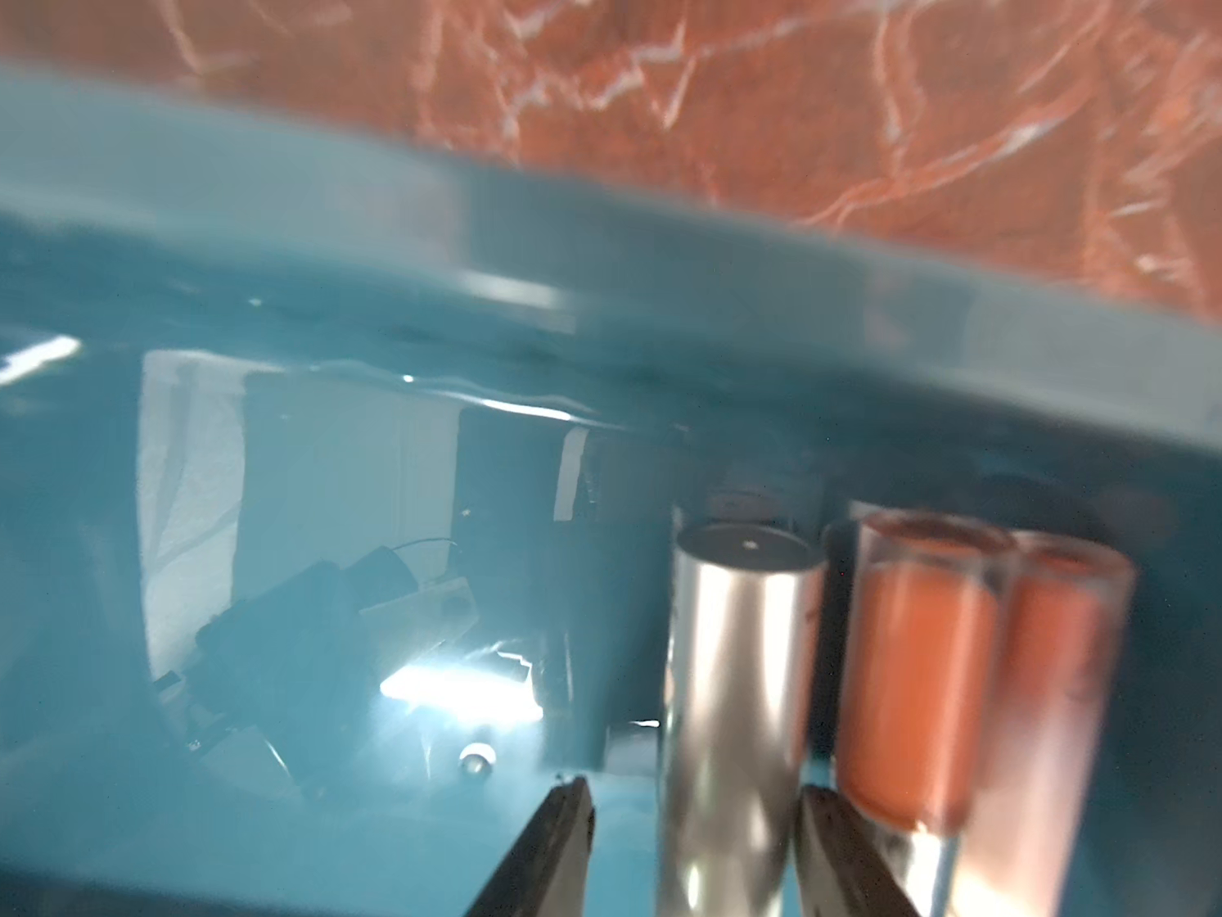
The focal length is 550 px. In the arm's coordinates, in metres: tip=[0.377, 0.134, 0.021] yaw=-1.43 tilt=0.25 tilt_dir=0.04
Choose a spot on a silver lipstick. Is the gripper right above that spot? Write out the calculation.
Silver lipstick: at (737, 681)
Going straight down, the gripper lands at: (691, 807)
Error right in the picture: about 0.005 m
Error up in the picture: about 0.029 m
Picture right, in the arm's axes = (cos(yaw), sin(yaw)) = (cos(-1.43), sin(-1.43)) = (0.140, -0.990)
Picture up, in the arm's axes = (-sin(yaw), cos(yaw)) = (0.990, 0.140)
Move = error right * picture right + error up * picture up = 0.005 * (0.140, -0.990) + 0.029 * (0.990, 0.140) = (0.029, -0.001) m
Goal = tip + move = (0.377, 0.134) + (0.029, -0.001) = (0.406, 0.133) m
Length of the move = sqrt(0.029^2 + (-0.001)^2) = 0.029 m
Lined up (within 0.02 m)? 0.029 >= 0.02, so no
